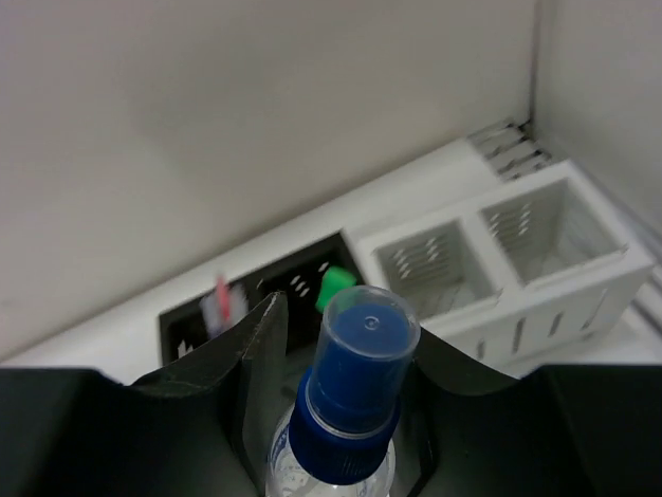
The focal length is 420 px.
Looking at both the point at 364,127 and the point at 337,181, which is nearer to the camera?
the point at 364,127

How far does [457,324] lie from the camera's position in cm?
29.5

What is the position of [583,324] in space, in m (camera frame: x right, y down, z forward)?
(0.206, 0.062, 0.339)

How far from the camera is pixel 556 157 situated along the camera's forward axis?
1.740 ft

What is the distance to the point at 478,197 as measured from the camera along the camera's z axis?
1.131 feet

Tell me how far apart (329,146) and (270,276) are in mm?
202

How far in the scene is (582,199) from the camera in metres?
0.32

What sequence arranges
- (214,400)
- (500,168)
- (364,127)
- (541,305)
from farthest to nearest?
(500,168), (364,127), (541,305), (214,400)

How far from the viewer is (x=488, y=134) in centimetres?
55.9

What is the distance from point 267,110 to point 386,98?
138mm

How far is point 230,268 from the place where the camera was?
21.51 inches

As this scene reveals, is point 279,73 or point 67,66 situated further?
point 279,73

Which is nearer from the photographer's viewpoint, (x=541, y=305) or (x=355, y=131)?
(x=541, y=305)

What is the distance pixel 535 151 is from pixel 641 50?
0.551 feet

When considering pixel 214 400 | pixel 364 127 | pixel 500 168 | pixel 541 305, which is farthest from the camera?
pixel 500 168

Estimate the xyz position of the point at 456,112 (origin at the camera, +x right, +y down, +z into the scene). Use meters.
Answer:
(0.158, -0.172, 0.524)

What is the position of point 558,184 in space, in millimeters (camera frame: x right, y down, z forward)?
(183, -51, 333)

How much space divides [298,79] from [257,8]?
0.261 feet

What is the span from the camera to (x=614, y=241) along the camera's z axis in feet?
0.97

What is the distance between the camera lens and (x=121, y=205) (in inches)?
18.09

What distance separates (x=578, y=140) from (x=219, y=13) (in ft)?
1.42

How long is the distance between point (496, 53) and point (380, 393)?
0.51m

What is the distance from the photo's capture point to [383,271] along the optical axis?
367mm
